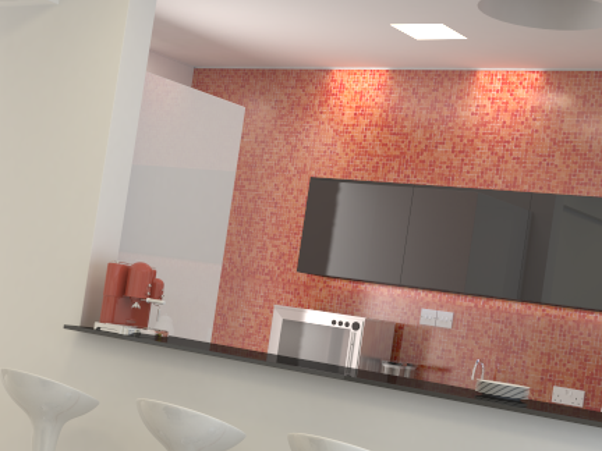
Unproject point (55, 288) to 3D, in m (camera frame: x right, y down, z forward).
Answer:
(-1.18, 0.30, 5.84)

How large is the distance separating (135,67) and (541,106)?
123 inches

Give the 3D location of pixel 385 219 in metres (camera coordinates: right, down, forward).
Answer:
(0.55, -0.04, 8.10)

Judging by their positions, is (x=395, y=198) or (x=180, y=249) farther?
(x=395, y=198)

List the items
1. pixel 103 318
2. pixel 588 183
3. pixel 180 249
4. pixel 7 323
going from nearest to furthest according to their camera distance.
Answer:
pixel 103 318
pixel 7 323
pixel 180 249
pixel 588 183

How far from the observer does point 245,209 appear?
9170mm

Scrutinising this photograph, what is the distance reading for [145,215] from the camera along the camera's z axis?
6.31 meters

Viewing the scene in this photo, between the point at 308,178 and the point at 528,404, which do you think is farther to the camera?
the point at 308,178

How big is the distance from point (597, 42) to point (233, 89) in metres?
3.13

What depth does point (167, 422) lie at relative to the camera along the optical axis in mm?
4659

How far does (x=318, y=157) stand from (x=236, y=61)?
3.31 feet

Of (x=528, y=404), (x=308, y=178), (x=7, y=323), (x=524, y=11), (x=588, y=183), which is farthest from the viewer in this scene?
(x=308, y=178)

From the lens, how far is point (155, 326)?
21.1 ft

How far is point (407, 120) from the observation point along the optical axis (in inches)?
335

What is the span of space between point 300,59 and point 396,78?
2.31 feet

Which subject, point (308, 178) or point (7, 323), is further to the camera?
point (308, 178)

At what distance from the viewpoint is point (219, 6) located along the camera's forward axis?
7526 millimetres

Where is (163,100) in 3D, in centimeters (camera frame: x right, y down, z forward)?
(-71, -64, 635)

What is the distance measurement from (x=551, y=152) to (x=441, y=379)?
1.63 meters

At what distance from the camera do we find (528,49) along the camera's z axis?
755cm

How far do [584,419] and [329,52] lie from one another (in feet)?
15.2

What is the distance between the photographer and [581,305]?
7.30m

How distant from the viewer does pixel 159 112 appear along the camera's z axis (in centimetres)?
633
